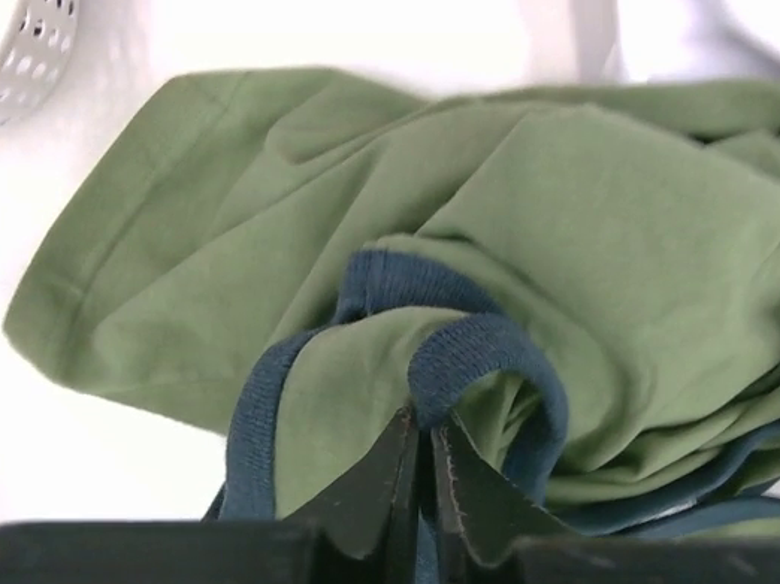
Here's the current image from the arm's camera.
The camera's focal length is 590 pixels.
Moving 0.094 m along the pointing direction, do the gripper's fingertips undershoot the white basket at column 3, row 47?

no

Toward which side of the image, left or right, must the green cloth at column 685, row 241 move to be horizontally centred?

left

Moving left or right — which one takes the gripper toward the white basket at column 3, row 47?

left

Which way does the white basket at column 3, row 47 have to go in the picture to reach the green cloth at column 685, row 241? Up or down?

down

